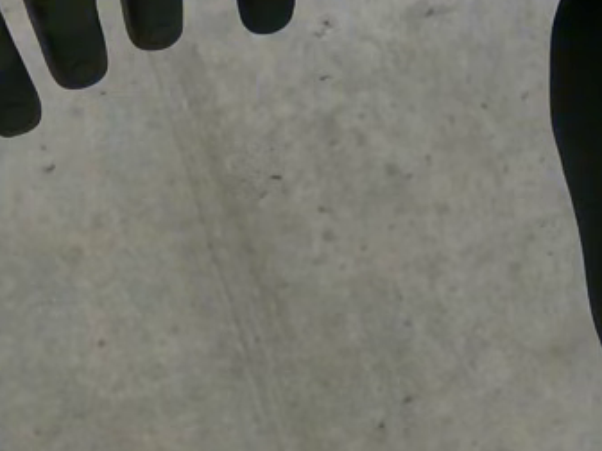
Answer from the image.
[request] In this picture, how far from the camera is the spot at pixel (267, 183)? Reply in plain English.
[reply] In this image, the depth of the spot at pixel (267, 183) is roughly 71.9cm.
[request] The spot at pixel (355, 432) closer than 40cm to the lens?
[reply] no
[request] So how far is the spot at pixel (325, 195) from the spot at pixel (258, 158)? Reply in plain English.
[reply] The straight-line distance between the spot at pixel (325, 195) and the spot at pixel (258, 158) is 7.8cm.
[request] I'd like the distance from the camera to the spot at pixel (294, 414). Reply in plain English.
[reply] The spot at pixel (294, 414) sits 67.4cm from the camera.
